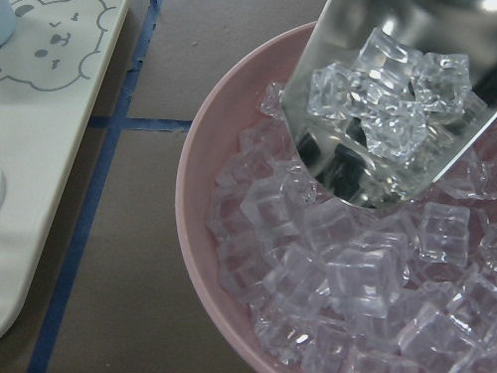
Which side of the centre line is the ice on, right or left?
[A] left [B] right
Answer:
B
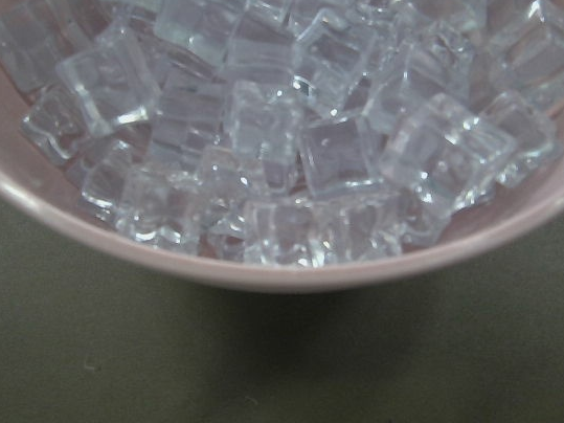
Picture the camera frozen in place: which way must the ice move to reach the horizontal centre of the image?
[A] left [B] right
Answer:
B
